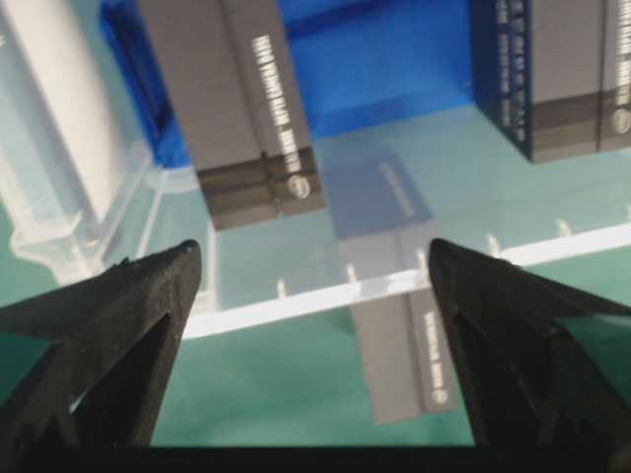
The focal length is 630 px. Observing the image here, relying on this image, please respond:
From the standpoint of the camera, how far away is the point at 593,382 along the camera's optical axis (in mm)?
87

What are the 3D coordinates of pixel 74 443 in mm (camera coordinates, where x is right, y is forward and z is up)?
(-38, 102, -34)

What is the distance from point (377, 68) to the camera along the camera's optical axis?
351 mm

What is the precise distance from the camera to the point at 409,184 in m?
0.320

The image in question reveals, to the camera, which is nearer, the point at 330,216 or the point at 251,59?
the point at 251,59

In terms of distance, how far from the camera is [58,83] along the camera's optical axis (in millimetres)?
248

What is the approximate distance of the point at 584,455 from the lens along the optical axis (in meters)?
0.084

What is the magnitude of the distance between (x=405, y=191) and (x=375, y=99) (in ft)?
0.239

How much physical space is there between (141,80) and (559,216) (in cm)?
22.1

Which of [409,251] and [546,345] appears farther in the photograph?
[409,251]

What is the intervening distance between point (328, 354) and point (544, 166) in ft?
0.784

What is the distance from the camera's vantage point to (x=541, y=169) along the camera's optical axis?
30.5 cm

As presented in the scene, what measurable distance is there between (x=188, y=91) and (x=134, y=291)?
0.516 ft

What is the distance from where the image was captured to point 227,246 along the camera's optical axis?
30.1cm

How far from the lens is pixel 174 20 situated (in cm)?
24.7

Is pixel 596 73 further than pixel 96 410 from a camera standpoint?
Yes

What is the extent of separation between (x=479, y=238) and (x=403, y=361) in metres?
0.130

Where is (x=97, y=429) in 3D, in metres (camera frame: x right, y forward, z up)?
(-0.042, 0.125, -0.039)

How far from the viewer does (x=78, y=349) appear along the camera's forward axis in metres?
0.100

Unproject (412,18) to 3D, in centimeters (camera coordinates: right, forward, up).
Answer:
(5.7, 33.9, 11.6)

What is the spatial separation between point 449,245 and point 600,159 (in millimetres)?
188

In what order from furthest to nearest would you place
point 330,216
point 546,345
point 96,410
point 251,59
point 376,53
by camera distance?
point 376,53
point 330,216
point 251,59
point 96,410
point 546,345

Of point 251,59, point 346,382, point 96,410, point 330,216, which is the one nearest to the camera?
point 96,410
